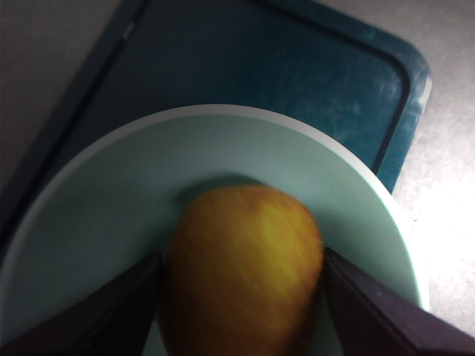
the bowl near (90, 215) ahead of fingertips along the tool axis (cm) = 0.5
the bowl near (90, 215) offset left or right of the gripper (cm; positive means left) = 5.7
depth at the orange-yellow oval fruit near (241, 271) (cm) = 10.0
